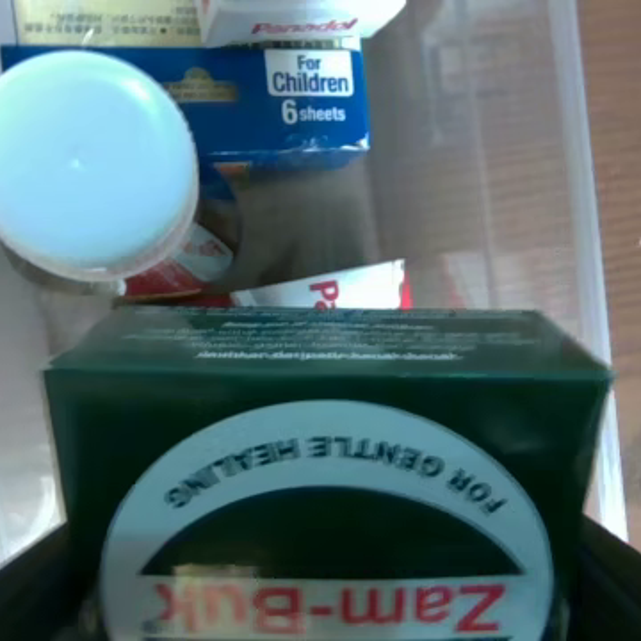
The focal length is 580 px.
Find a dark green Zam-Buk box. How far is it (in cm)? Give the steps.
Location: (328, 460)
Edges: (60, 473), (589, 475)
Span in pixels = sqrt((589 - 60)**2 + (475 - 473)**2) = 529 px
Physical span ~ 6.2 cm
Distance from the camera = focal length * physical span / span in pixels = 580 * 6.2 / 529 = 6.8 cm
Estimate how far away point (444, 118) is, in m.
0.210
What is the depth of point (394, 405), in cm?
6.4
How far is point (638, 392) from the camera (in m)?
0.235
